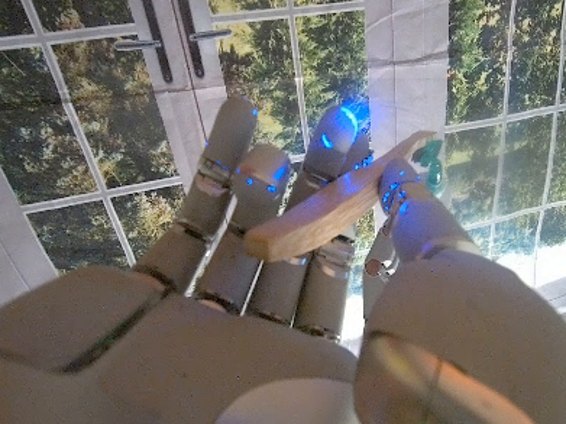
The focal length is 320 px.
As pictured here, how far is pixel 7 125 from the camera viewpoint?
498 mm

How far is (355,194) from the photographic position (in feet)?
0.391

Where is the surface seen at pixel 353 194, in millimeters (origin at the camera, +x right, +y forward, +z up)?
(27, 119, 6)

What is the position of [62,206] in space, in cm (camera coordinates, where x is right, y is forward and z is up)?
(-33.6, 54.3, 0.5)

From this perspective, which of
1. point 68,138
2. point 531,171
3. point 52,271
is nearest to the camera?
point 68,138

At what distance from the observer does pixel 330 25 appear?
51.4 centimetres

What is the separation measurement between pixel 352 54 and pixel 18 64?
1.522ft

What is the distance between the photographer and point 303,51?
0.520 metres

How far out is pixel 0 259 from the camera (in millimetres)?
556

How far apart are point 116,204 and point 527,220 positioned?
2.726 feet

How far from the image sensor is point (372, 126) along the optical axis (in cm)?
56.9

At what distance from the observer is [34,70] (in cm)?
48.2

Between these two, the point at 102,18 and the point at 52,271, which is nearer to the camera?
the point at 102,18

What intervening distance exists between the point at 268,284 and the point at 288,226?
2.4cm

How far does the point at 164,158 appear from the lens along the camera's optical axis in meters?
0.540

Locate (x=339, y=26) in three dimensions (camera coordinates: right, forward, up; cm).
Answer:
(9.1, 51.7, 26.3)

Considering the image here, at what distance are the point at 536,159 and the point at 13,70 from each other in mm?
904

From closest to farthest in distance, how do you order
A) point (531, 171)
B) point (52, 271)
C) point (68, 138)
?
point (68, 138), point (52, 271), point (531, 171)

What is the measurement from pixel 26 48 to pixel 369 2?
1.570ft

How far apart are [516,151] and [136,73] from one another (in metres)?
0.698

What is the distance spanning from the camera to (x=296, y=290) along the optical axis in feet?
0.406

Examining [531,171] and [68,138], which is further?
[531,171]
